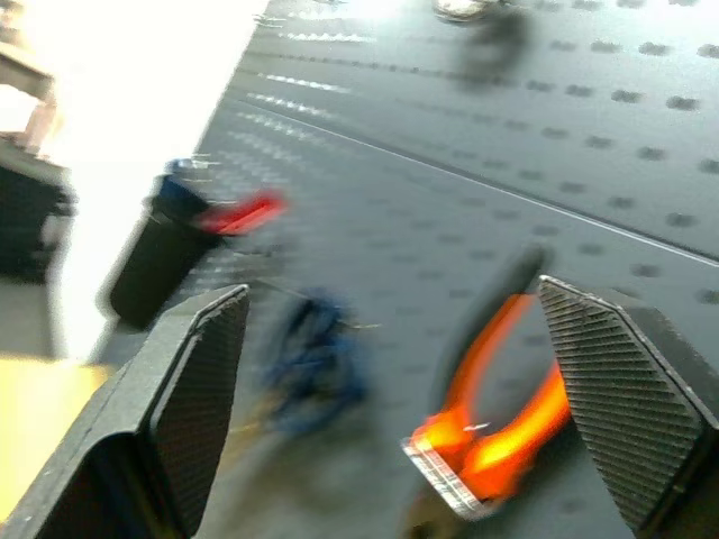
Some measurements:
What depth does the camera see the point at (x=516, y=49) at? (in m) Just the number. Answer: 0.263
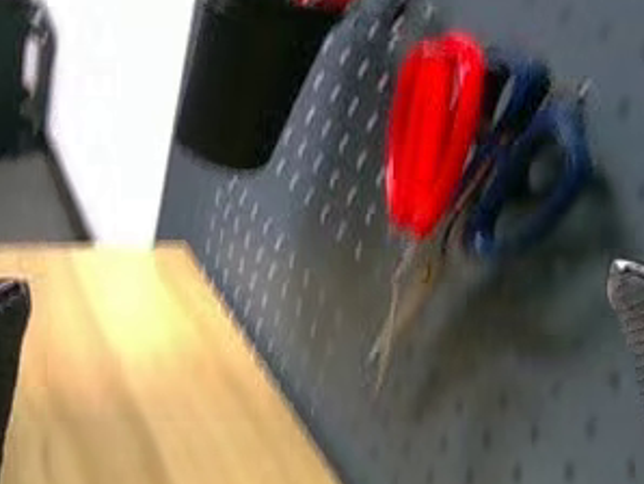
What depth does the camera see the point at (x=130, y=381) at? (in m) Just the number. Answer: 0.571
